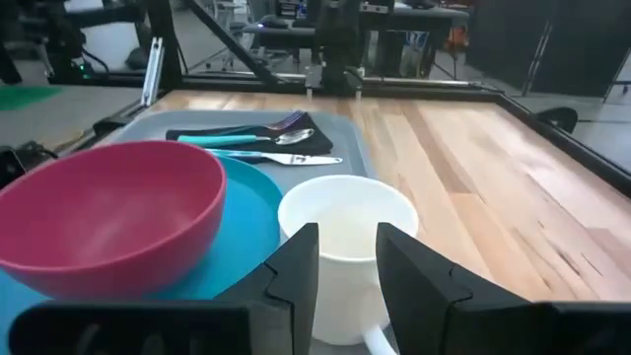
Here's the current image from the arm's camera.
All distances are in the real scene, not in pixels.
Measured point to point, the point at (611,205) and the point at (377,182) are 35.9 centimetres apart.
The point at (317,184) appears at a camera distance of 23.2 centimetres.
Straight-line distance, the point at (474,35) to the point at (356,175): 472.9 centimetres.
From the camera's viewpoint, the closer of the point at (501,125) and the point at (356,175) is the point at (356,175).
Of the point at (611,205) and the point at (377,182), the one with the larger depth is the point at (611,205).
